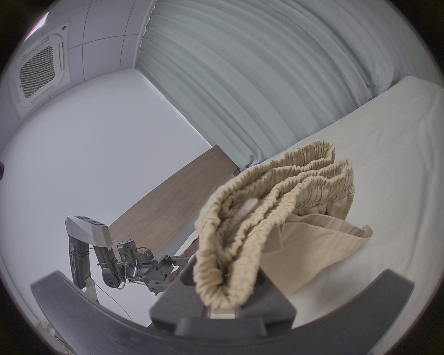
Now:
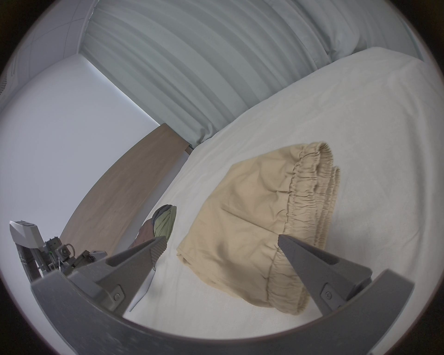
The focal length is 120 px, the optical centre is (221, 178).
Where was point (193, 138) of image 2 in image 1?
[242, 163]
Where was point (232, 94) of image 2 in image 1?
[283, 126]
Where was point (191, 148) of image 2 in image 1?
[239, 170]
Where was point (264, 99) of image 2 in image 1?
[312, 133]
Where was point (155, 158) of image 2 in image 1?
[207, 177]
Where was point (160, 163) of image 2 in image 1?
[211, 181]
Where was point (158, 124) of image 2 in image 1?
[211, 146]
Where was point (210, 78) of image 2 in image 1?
[264, 110]
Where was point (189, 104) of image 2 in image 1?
[242, 131]
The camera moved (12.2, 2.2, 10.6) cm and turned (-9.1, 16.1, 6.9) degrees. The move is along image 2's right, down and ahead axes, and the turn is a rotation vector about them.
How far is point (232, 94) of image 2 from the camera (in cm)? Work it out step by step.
Same point in image 1: (283, 126)
Lens distortion: too large to triangulate
Depth: about 84.8 cm
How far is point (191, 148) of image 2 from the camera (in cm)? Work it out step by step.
Same point in image 1: (239, 170)
Lens distortion: small
With the camera's turn undone = (239, 170) rotated by (9.1, -16.1, -6.9) degrees = (203, 150)
Parallax in x = 203 - 191 = 12 px
Pixels from centre = 203 - 221 = -18 px
Depth = (focal length * move right - pixels from centre * move ahead) / parallax = (120 * 12.2 - (-18) * 10.6) / 12 = (1464 - (-190.8)) / 12 = 1654.8 / 12 = 137.9 cm
